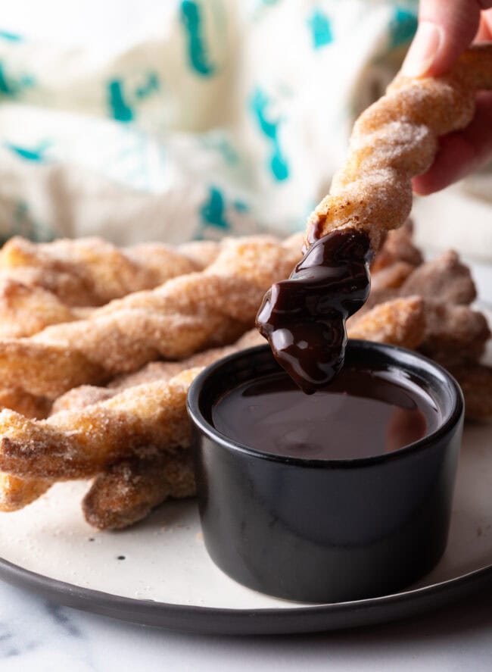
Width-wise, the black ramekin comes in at 6.6cm.
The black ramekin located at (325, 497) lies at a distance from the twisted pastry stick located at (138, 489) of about 6.1cm.
